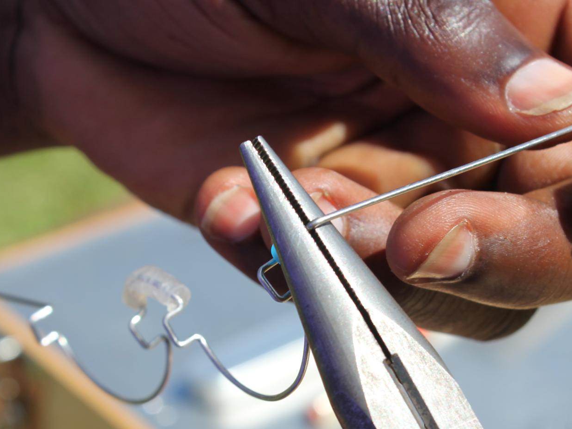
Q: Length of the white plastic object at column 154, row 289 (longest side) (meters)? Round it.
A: I'd say 0.01 m.
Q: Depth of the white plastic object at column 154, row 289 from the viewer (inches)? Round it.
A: Maybe 10 in.
